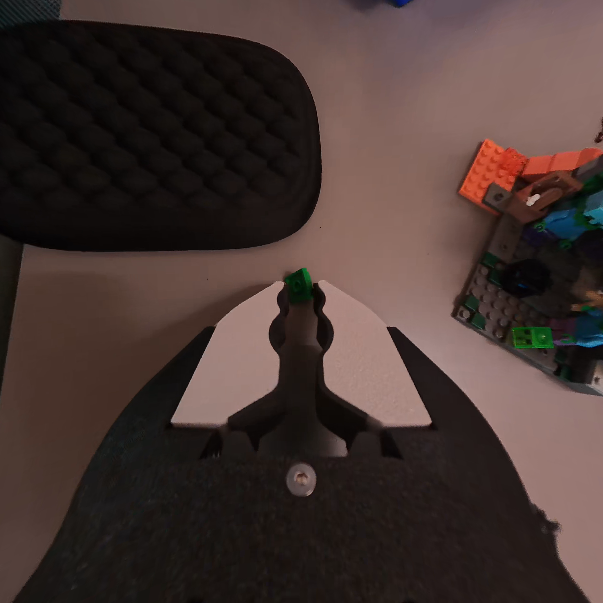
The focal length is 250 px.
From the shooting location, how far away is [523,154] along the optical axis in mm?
186

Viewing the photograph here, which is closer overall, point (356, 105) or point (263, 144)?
point (263, 144)

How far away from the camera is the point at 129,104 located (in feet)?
0.431

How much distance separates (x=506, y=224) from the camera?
0.547 feet

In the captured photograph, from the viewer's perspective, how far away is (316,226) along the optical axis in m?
0.157

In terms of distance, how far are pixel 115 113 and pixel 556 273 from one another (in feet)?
0.909

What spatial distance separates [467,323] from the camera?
0.156 m

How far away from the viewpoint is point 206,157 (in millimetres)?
133

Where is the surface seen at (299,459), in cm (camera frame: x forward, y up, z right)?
(5.3, -3.3, 0.0)

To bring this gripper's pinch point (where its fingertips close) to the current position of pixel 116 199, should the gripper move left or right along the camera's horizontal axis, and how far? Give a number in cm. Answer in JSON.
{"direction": "left", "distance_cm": 9.0}

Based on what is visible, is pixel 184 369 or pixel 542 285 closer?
pixel 184 369

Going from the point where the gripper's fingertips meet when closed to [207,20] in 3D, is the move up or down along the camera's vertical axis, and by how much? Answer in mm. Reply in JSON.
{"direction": "up", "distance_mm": 178}

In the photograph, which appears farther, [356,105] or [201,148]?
[356,105]

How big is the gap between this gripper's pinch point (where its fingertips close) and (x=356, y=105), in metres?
0.135

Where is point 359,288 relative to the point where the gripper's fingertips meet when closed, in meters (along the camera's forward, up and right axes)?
(0.010, -0.001, 0.035)

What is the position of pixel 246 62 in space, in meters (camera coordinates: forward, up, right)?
(0.144, 0.136, -0.032)

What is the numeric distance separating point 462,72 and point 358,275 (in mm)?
183

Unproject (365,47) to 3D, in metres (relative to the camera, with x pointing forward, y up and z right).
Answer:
(0.182, 0.183, 0.046)

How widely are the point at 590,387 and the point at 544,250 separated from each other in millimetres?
87

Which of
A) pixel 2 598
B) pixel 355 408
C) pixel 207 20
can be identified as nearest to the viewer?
pixel 355 408

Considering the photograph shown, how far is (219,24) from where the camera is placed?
0.554 feet

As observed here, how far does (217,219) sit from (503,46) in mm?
268

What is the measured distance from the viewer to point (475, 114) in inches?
7.33

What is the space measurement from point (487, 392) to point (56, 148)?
0.883 ft

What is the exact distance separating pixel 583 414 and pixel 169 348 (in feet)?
0.834

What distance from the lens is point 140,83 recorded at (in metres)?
0.134

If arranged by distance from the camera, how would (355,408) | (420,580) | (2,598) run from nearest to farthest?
(420,580) < (355,408) < (2,598)
